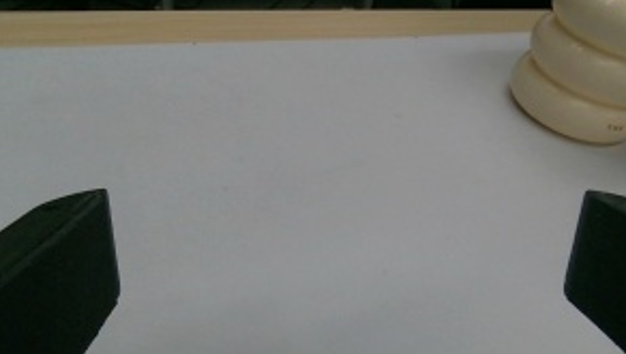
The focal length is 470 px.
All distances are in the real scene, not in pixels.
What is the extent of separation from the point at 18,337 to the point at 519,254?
250 mm

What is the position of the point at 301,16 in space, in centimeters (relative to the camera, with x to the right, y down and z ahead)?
(-1.2, -15.7, 46.5)

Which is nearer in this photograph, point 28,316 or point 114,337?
point 28,316

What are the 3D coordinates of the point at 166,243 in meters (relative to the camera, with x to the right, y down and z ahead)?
(-0.070, 0.032, 0.221)

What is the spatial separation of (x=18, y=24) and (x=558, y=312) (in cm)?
42.6

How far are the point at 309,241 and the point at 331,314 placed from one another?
0.04m

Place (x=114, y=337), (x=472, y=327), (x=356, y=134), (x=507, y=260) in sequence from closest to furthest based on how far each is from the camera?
(x=114, y=337)
(x=472, y=327)
(x=507, y=260)
(x=356, y=134)

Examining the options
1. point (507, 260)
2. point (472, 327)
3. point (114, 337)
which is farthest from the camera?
point (507, 260)

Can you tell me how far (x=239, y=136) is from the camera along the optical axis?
287 mm

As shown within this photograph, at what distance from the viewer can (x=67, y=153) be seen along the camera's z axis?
9.87 inches

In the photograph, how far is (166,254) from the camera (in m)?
0.22

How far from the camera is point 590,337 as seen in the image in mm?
223

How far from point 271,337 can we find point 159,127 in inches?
5.87

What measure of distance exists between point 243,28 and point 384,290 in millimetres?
293

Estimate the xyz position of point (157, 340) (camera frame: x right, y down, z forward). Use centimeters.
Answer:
(-6.3, 6.6, 18.6)

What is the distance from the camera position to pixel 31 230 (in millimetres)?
72

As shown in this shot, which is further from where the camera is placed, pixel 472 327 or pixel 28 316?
pixel 472 327

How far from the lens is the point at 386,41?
0.42 metres

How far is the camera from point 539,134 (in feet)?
1.15

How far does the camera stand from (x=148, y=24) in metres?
0.41

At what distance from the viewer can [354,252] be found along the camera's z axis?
0.24m

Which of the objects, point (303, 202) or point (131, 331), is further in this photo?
point (303, 202)

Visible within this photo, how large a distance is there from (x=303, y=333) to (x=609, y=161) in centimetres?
27.2
